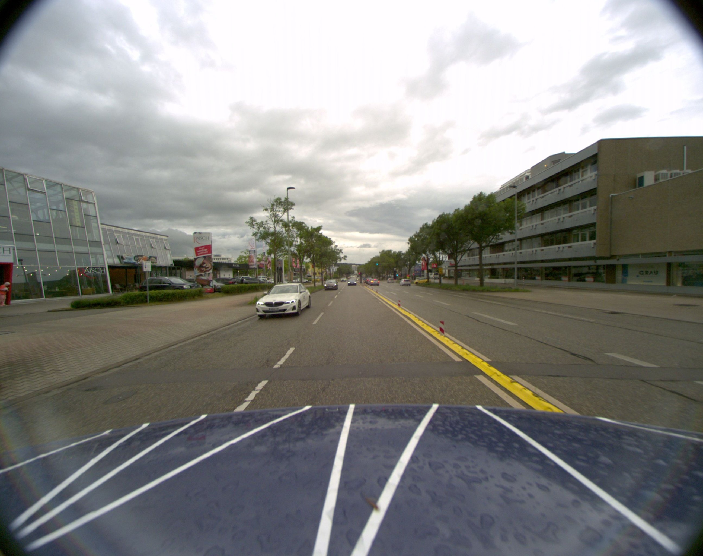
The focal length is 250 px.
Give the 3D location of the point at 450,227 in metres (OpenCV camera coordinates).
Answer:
(12.62, -6.88, 31.87)

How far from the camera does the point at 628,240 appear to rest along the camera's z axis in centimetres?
2591

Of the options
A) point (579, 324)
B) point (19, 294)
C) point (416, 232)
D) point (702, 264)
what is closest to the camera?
point (579, 324)

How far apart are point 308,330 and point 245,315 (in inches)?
214

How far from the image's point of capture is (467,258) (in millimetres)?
64742

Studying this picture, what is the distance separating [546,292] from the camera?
21.8 m

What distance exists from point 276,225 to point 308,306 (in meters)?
7.86

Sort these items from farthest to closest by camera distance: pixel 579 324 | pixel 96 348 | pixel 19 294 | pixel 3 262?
pixel 19 294
pixel 3 262
pixel 579 324
pixel 96 348

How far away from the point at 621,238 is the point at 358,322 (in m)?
34.0

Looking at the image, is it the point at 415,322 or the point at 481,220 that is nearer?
the point at 415,322

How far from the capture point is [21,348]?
20.0 feet

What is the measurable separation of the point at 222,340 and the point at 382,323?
5.24 meters

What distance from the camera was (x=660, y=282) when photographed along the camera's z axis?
23.9 meters

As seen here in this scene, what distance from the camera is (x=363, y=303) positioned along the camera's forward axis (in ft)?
51.7

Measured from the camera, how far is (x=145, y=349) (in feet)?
20.9

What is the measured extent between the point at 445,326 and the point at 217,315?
1021 centimetres

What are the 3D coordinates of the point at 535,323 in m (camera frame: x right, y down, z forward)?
(6.61, 1.53, 8.94)

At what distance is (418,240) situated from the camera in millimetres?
43139

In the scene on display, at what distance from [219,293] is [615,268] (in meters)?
41.7

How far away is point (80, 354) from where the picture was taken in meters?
5.76

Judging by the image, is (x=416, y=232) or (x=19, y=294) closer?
(x=19, y=294)

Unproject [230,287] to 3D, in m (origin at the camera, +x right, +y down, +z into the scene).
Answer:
(-11.57, 0.64, 23.33)

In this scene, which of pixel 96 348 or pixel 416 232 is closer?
pixel 96 348
